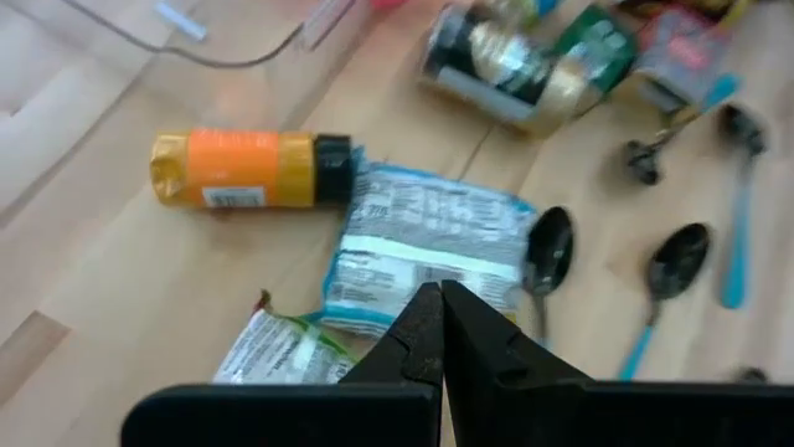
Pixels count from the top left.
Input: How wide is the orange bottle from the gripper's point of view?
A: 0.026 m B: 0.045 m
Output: B
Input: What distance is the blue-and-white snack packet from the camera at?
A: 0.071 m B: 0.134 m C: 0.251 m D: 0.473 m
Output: C
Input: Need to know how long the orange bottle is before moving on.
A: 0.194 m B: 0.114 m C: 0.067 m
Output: B
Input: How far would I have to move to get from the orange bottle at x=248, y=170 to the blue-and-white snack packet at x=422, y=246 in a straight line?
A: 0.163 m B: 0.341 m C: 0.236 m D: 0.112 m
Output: D
